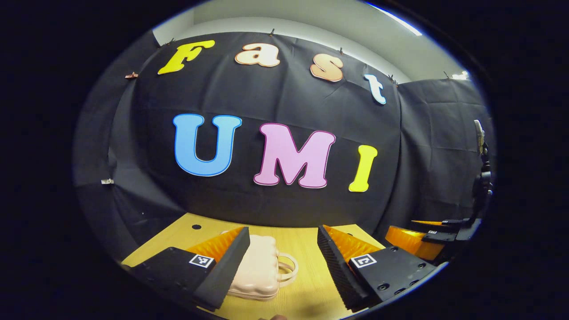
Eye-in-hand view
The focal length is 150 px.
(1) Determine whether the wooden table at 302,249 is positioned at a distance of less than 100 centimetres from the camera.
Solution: yes
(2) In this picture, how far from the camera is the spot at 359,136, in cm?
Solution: about 69.3 centimetres
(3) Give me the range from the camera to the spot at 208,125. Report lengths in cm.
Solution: about 56.4 centimetres
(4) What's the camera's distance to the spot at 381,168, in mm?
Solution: about 741 millimetres
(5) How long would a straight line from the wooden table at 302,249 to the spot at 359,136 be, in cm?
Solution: about 73.3 centimetres
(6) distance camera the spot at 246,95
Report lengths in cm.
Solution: about 58.1 centimetres
